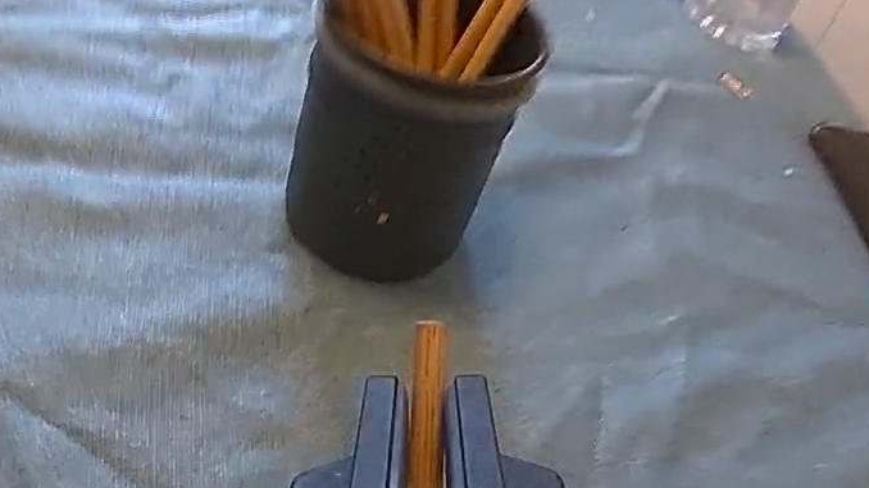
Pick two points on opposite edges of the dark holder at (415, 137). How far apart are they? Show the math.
Real span ≈ 7.1 cm
Edge pixels: (299, 119), (499, 154)
Span in pixels = sqrt((499 - 299)^2 + (154 - 119)^2) = 203 px
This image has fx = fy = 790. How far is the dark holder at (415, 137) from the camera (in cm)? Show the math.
Distance from the camera = focal length * real span / span in pixels = 790 * 7.1 / 203 = 27.6 cm
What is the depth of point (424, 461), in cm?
11.7
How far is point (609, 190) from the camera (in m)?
0.382
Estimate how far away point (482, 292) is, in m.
0.317
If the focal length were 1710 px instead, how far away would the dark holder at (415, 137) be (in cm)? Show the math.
Distance from the camera = focal length * real span / span in pixels = 1710 * 7.1 / 203 = 59.8 cm
